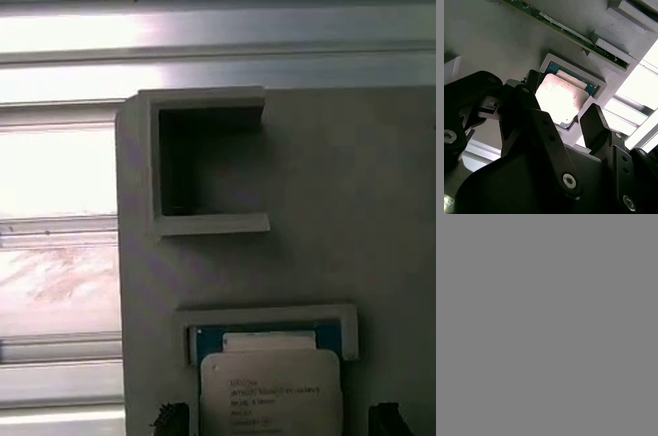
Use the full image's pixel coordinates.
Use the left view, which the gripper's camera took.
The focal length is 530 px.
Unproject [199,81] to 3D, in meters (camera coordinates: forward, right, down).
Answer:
(0.182, -0.006, -0.047)

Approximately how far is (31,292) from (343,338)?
0.344 feet

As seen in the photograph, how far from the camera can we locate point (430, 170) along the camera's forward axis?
17.2 cm

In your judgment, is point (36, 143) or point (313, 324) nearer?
point (313, 324)

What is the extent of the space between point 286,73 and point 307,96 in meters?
0.01

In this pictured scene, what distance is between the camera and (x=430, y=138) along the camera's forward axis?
17.3 centimetres

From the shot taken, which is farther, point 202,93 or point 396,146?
point 396,146

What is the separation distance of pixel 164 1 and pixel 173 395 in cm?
13.4

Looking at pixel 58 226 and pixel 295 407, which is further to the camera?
pixel 58 226

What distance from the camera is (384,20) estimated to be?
181 mm

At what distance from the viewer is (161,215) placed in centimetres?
13.5

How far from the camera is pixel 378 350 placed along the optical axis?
0.17m

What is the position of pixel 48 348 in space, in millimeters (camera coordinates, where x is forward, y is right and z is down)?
(182, -58, 44)

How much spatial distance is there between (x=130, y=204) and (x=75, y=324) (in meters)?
0.04

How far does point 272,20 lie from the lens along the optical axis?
0.18 m

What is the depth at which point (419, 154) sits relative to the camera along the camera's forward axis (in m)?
0.17

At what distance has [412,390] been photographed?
0.17 m
